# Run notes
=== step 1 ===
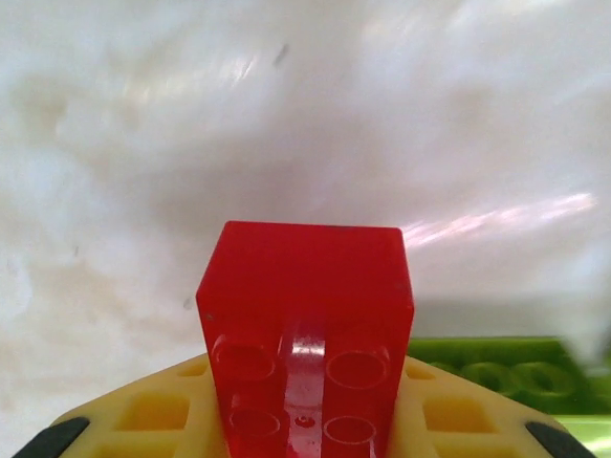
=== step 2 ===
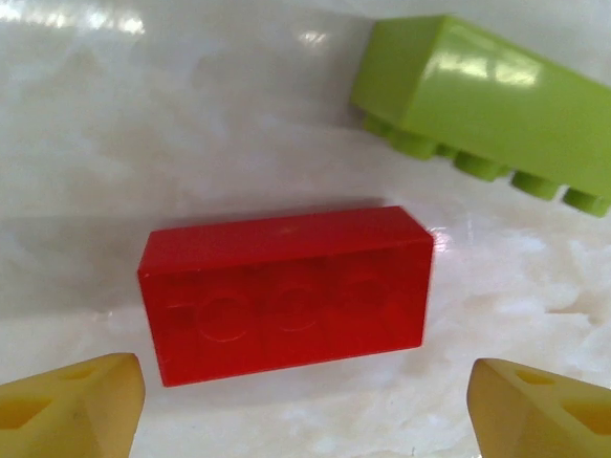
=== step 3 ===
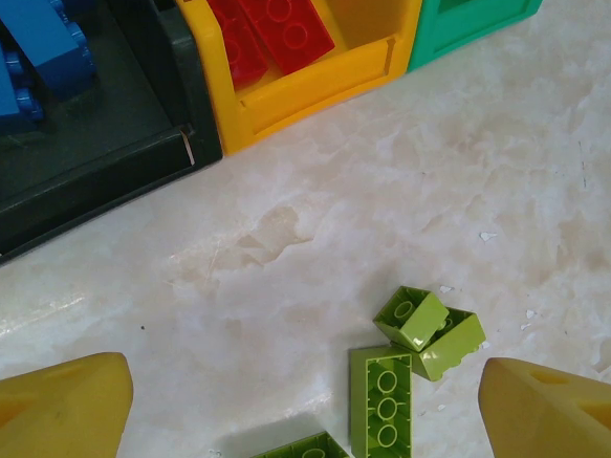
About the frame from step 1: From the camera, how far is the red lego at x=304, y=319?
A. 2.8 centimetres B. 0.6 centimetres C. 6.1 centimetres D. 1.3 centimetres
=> C. 6.1 centimetres
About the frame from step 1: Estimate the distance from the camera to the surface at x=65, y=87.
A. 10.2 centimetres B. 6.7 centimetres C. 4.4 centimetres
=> A. 10.2 centimetres
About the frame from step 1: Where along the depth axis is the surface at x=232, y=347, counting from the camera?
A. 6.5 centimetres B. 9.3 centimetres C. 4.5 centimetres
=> A. 6.5 centimetres
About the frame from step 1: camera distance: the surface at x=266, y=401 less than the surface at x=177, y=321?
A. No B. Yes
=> B. Yes
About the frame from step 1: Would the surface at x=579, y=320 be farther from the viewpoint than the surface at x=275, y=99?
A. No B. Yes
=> B. Yes
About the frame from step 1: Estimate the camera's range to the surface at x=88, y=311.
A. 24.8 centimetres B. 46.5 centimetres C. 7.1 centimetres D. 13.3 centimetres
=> D. 13.3 centimetres
